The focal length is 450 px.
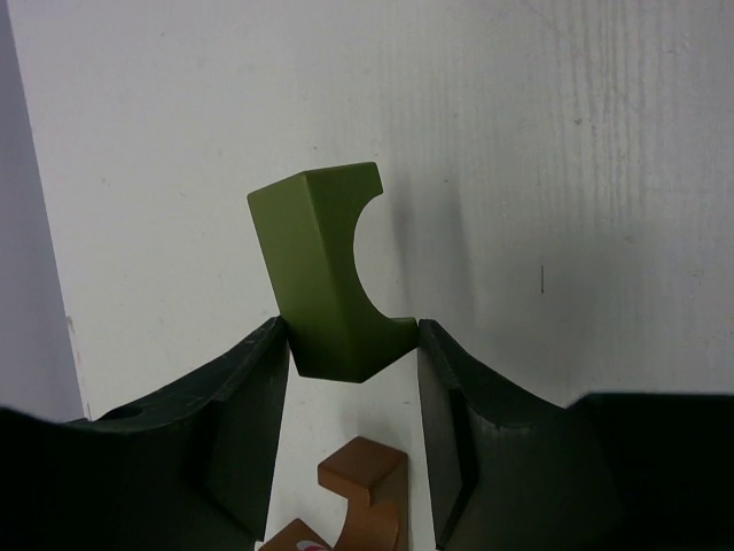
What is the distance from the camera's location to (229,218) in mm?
251

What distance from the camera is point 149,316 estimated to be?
0.322 m

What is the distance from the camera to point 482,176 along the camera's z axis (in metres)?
0.169

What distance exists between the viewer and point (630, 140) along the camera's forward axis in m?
0.139

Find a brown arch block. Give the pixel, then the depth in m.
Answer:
(369,488), 0.180 m

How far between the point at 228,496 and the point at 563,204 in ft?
0.439

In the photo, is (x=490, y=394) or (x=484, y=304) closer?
(x=490, y=394)

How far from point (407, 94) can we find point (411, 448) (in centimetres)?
15.5

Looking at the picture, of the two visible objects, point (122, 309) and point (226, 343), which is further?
point (122, 309)

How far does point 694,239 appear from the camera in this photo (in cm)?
13.4

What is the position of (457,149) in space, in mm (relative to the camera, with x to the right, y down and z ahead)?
(32, -50, 172)

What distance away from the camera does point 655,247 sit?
0.460ft

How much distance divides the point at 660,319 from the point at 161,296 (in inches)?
11.44

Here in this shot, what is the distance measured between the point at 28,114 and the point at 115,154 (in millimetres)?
192

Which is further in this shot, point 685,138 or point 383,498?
point 383,498

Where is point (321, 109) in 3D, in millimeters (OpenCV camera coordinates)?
(-24, -77, 203)

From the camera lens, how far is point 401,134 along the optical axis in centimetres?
18.4

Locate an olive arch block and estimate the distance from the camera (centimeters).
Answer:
(327,270), 13.5 centimeters

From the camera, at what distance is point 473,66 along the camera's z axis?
0.164 meters
